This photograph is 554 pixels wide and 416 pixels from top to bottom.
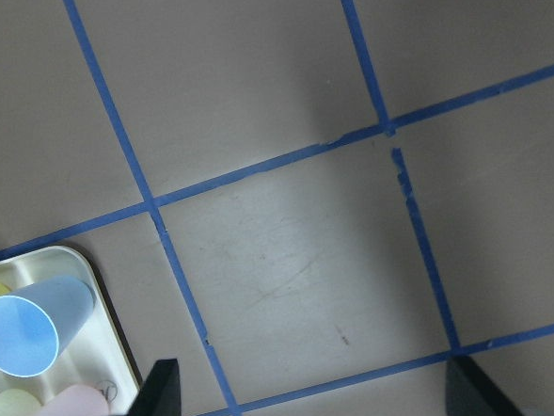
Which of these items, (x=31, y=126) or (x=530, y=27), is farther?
(x=31, y=126)

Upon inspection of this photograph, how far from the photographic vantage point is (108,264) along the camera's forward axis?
0.452m

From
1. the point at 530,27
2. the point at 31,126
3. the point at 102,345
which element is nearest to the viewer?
the point at 530,27

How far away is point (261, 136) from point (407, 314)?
0.746 ft

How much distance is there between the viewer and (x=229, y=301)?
44.9cm

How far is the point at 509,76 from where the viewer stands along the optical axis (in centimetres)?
38.3

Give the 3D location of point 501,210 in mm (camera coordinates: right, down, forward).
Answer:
(210, 2, 406)

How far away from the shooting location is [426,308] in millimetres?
431

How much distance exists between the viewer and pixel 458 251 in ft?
1.370

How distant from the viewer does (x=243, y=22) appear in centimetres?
39.5

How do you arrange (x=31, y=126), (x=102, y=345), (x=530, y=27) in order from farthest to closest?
(x=102, y=345), (x=31, y=126), (x=530, y=27)

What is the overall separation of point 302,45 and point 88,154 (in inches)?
9.16

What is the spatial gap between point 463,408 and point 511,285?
1.098 feet

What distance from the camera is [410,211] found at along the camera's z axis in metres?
0.414

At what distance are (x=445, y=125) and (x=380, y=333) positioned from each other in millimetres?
213

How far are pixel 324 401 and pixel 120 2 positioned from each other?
1.454 feet

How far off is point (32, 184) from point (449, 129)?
1.348 ft

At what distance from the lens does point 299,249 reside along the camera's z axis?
432mm

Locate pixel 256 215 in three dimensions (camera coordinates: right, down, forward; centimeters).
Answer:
(-2.0, 0.7, 42.9)

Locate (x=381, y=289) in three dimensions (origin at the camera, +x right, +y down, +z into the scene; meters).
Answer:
(0.104, 0.081, 0.432)

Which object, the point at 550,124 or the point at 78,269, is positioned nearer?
the point at 550,124

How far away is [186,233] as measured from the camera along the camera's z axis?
0.439 metres

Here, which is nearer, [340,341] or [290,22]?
[290,22]
